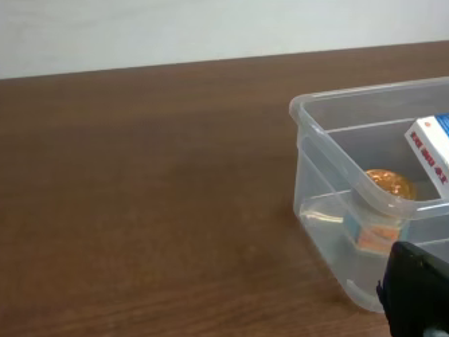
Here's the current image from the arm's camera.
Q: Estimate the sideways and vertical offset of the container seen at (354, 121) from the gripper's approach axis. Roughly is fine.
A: 136 mm right; 81 mm down.
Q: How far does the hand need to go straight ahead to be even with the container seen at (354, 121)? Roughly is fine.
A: 228 mm.
